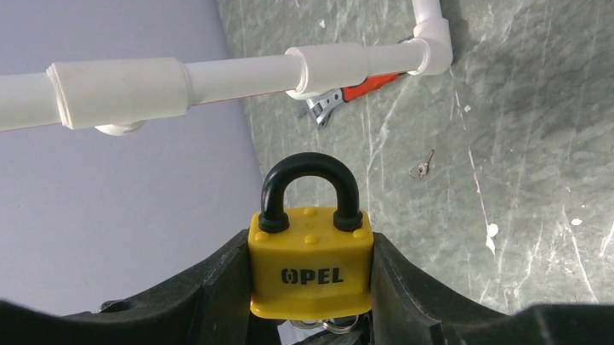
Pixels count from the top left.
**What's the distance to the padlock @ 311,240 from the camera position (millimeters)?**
I'd estimate 125 millimeters.

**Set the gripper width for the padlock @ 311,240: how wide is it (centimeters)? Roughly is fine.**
About 4 centimeters, judging by the image.

